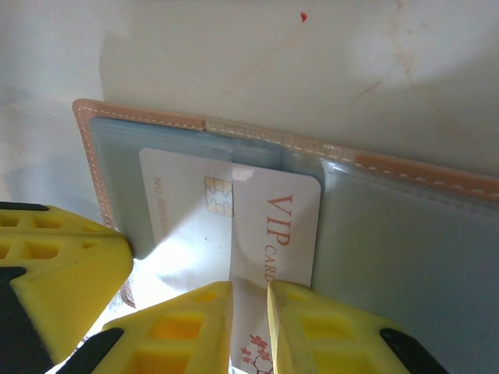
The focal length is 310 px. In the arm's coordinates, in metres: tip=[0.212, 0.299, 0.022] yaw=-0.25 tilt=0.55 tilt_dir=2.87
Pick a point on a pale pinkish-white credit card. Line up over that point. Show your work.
Pale pinkish-white credit card: pixel (235, 222)
Going straight down, the gripper lands at: (259, 288)
Error right in the image ≈ -0.009 m
Error up in the image ≈ 0.022 m
Image right, in the arm's axes = (cos(yaw), sin(yaw)) = (cos(-0.25), sin(-0.25)) = (0.969, -0.247)
Image up, in the arm's axes = (-sin(yaw), cos(yaw)) = (0.247, 0.969)
Move = error right × image right + error up × image up = -0.009 × (0.969, -0.247) + 0.022 × (0.247, 0.969) = (-0.003, 0.024) m
Goal = tip + move = (0.212, 0.299) + (-0.003, 0.024) = (0.209, 0.323) m
Distance to move = √((-0.003)² + 0.024²) = 0.024 m
Already lined up (within 0.02 m)? 0.024 ≥ 0.02, so no
